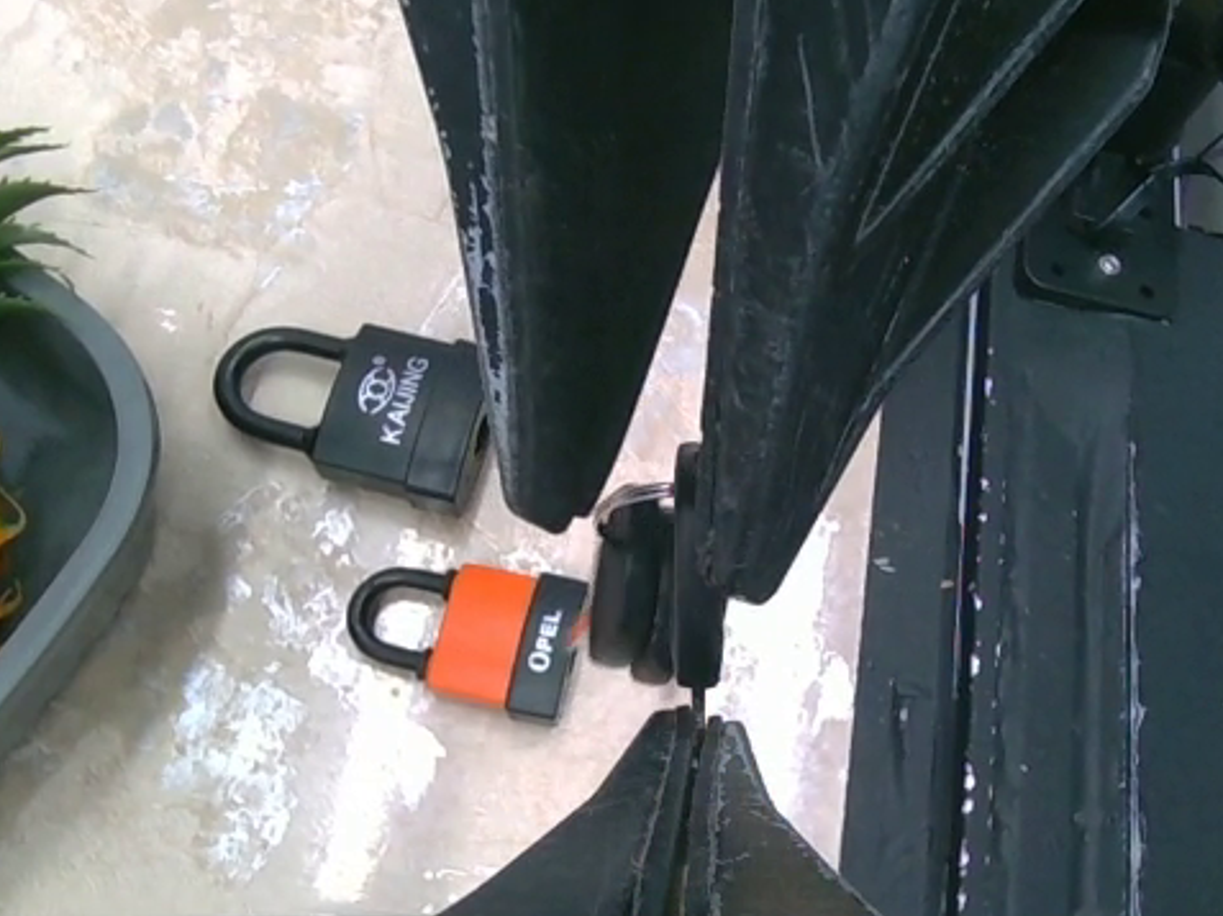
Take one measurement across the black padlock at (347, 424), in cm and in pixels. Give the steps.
Physical size: about 5.2 cm
Edges: (338, 480), (365, 326)
Apparent size = sqrt((365 - 338)^2 + (480 - 326)^2) = 156 px
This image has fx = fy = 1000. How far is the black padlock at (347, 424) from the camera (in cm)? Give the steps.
Distance from the camera = focal length * physical size / apparent size = 1000 * 5.2 / 156 = 33.3 cm
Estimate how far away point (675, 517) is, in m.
0.12
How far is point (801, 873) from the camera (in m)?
0.09
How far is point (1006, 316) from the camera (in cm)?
40.7
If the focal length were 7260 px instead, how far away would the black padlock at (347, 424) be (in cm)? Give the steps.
Distance from the camera = focal length * physical size / apparent size = 7260 * 5.2 / 156 = 242.0 cm
